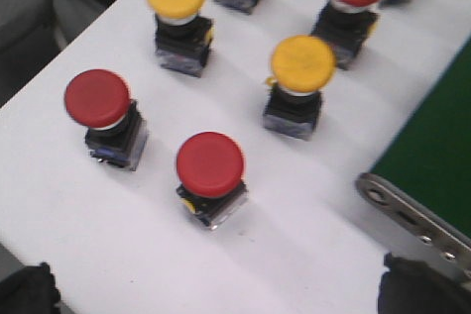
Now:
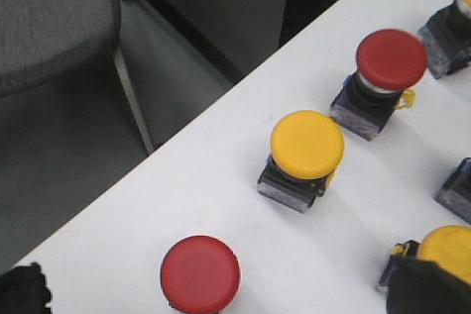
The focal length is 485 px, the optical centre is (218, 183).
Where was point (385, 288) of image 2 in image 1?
[269, 118]
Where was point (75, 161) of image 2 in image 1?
hidden
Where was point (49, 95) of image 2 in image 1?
[2, 91]
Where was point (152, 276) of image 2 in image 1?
[77, 144]
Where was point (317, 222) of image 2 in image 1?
[213, 84]
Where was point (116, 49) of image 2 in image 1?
[55, 27]
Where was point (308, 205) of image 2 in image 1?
[200, 64]
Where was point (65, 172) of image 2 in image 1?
hidden
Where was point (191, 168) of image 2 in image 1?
[102, 56]
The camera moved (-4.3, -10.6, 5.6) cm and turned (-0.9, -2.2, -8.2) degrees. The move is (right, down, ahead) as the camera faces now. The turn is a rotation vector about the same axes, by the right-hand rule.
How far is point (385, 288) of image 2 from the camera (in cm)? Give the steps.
Match in image 1: (269, 118)
Lens distortion: small
Without the rotation = (269, 118) rotated by (0.9, 2.2, 8.2) degrees = (297, 119)
Disparity in y = 119 - 288 = -169 px
Pixels from centre = 119 - 183 = -64 px
Depth = (focal length * move down - pixels from centre * move ahead) / disparity = (485 * (-10.6) - (-64) * 5.6) / (-169) = (-5141 - (-358.4)) / (-169) = -4782.6 / (-169) = 28.3 cm
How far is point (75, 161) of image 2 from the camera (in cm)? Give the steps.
Match in image 1: hidden, so can't triangulate
Depth by eye ~ 111.1 cm
